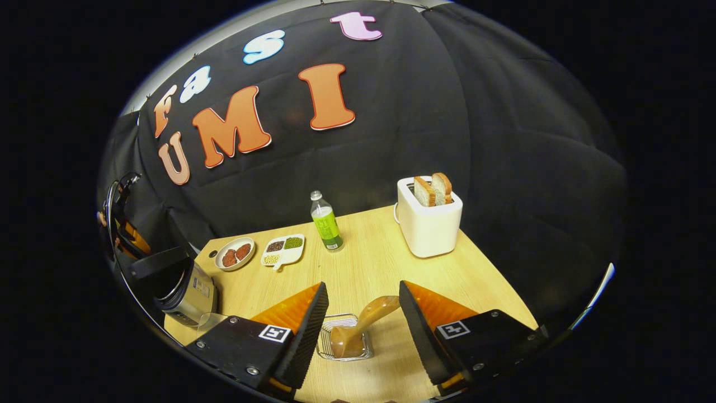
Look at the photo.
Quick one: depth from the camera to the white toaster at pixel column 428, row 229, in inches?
15.0 in
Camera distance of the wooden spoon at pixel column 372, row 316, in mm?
159 mm
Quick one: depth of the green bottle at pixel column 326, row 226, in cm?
49.3 cm
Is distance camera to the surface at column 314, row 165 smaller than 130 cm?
Yes
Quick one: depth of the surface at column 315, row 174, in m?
0.676 m
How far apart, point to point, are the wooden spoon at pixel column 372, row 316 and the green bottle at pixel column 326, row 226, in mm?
356 mm
